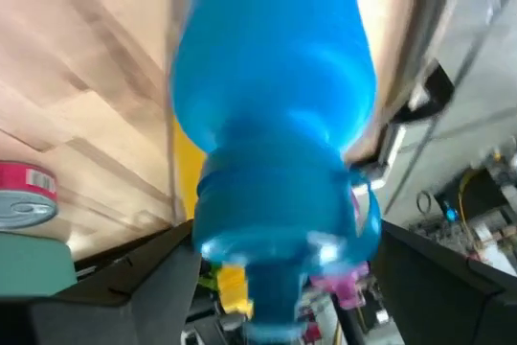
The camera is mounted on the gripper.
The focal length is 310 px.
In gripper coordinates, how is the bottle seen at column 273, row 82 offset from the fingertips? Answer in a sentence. Move 0.005 metres to the left, 0.049 metres up and 0.009 metres forward.
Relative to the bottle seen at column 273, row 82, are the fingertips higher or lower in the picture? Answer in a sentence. In the picture, the fingertips appear lower than the bottle seen at column 273, row 82.
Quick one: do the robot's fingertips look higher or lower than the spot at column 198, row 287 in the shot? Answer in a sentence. The robot's fingertips are higher in the shot.
